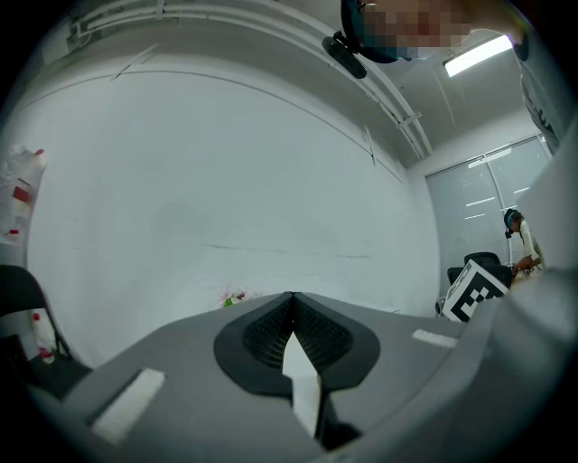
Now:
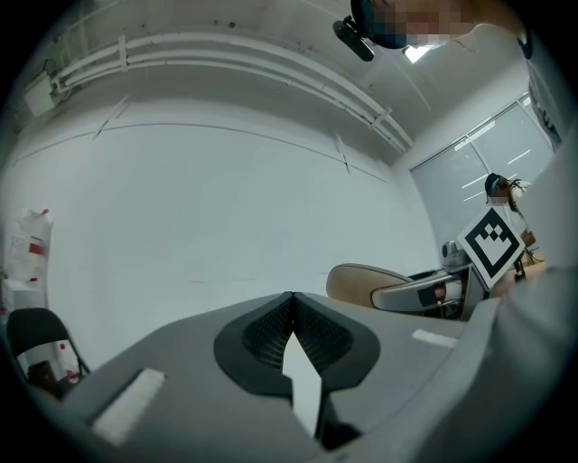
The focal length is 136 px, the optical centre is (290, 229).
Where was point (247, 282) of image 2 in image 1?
[277, 255]
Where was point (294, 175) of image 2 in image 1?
[329, 154]
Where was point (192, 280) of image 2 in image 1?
[213, 245]
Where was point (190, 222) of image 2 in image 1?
[218, 176]
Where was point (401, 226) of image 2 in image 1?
[410, 228]
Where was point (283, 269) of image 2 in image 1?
[313, 246]
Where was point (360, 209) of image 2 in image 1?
[381, 202]
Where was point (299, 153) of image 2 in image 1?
[333, 134]
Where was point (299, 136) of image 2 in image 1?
[333, 118]
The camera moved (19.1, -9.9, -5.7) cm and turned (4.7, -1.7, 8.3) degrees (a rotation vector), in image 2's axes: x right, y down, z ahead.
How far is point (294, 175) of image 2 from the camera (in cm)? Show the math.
In image 1: (329, 154)
Lens distortion: too large to triangulate
Estimated depth ≈ 95.2 cm
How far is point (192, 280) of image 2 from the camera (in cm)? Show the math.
In image 1: (213, 245)
Lens distortion: too large to triangulate
Estimated depth ≈ 53.0 cm
